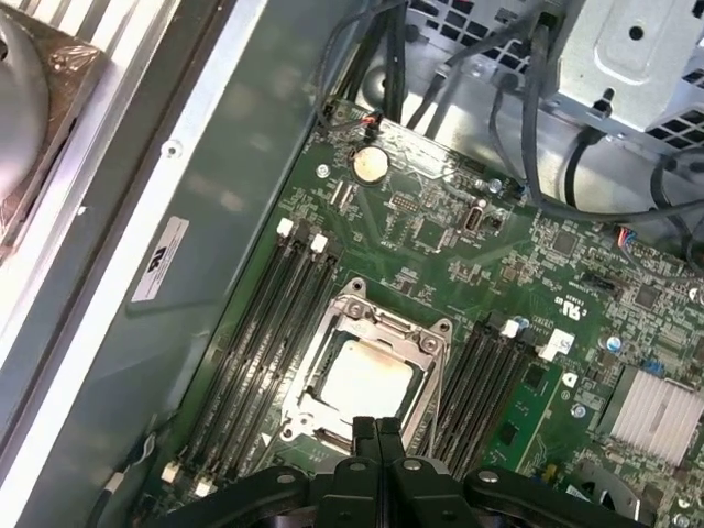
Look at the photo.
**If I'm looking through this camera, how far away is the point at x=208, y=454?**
24.6cm.

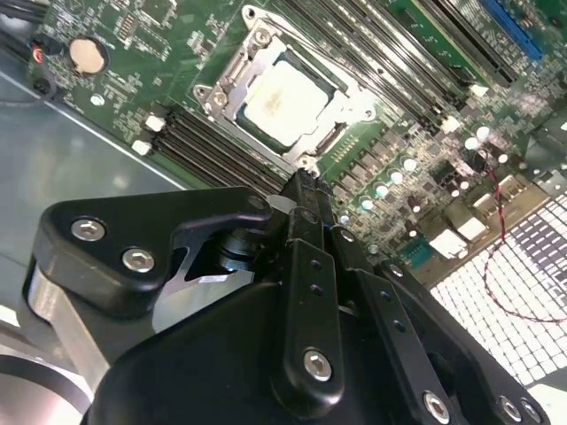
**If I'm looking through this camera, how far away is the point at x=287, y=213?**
12.5cm.

